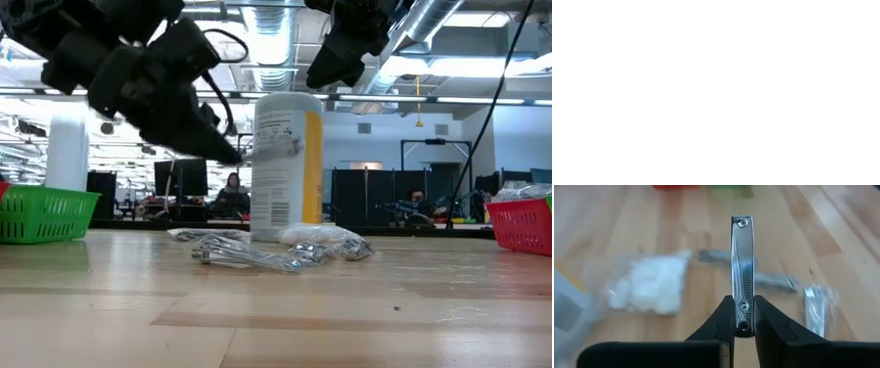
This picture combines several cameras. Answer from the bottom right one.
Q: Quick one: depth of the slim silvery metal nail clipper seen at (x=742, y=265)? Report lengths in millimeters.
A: 112 millimeters
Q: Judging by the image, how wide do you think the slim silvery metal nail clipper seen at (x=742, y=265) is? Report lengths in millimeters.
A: 13 millimeters
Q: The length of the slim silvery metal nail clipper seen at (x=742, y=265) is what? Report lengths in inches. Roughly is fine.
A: 3 inches
